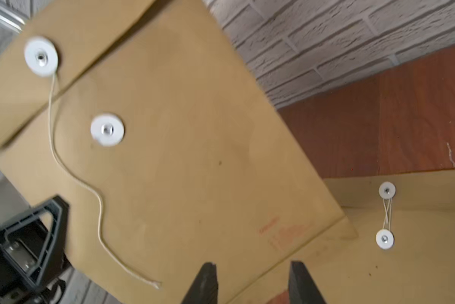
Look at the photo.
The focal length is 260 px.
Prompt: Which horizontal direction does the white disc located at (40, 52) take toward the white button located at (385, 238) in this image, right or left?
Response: right

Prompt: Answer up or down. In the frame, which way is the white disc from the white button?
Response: up

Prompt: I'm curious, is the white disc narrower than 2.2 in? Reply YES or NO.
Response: YES.

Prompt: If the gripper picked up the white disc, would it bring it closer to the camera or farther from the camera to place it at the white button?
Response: farther

